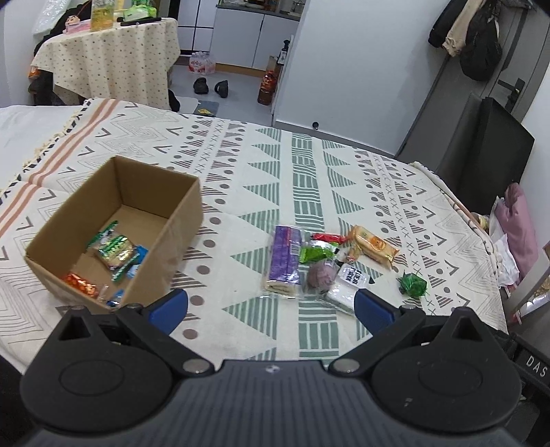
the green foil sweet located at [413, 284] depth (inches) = 14.5
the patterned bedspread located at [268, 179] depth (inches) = 20.4
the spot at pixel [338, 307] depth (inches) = 13.4
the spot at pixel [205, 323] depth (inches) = 11.5
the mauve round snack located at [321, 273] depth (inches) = 13.4
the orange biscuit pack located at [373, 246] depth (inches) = 16.5
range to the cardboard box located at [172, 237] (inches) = 10.6
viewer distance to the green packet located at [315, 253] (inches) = 15.3
